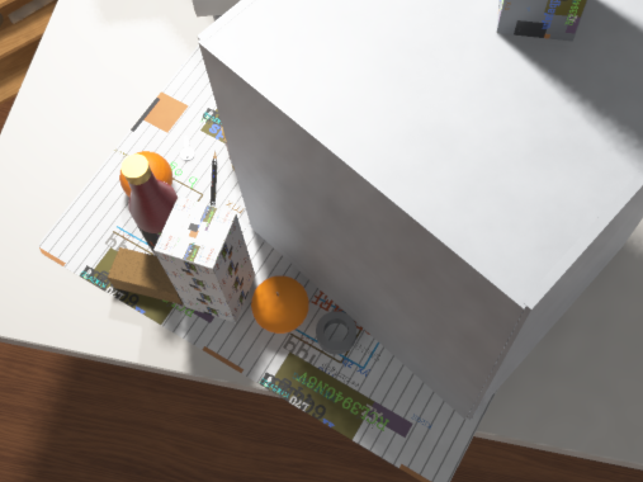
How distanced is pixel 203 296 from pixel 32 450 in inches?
37.84

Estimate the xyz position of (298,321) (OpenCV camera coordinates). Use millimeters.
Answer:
(-28, 100, 1060)

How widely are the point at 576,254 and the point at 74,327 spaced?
691 millimetres

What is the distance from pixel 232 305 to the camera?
1062 mm

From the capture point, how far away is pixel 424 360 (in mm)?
991

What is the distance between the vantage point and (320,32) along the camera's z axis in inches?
30.66

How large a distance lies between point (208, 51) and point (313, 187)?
16.5 centimetres

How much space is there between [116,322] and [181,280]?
155mm

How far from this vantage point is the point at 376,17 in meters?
0.783

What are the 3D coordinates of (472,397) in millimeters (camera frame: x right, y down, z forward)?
(169, 175, 951)

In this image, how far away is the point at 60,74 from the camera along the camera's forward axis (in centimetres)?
127.7

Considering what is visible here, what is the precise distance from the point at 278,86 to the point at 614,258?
0.584 meters

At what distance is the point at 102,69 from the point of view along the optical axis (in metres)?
1.277

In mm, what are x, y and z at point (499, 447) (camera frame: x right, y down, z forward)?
(367, 425, 1760)

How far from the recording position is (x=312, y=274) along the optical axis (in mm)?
1092

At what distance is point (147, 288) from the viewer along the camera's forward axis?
1.094m

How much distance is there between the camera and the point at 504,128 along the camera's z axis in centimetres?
73.0
